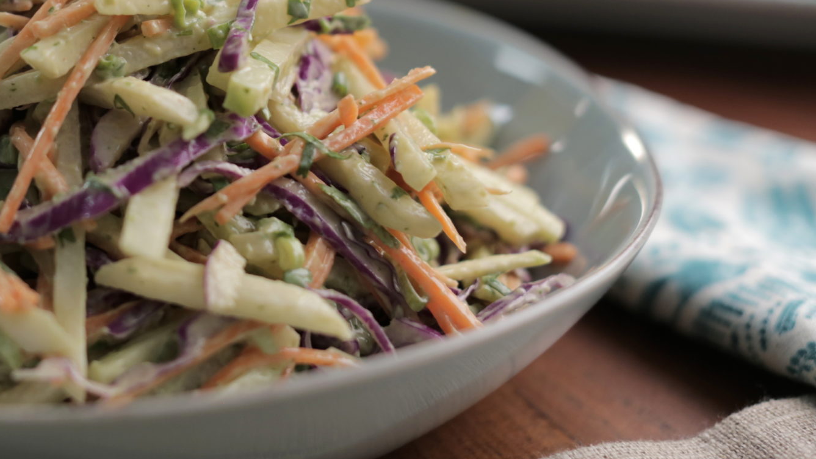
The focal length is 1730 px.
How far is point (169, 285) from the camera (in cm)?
30.4
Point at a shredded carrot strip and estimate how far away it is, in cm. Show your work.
Location: (292, 154)
Endpoints: (182, 218), (417, 88)
Apparent span = √((417 - 182)² + (218 - 88)²) = 269 px
Real span ≈ 5.0 cm
Depth = focal length · real span / apparent span = 1730 · 5.0 / 269 = 32.2 cm
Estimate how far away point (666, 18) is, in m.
0.515
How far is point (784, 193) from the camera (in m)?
0.406
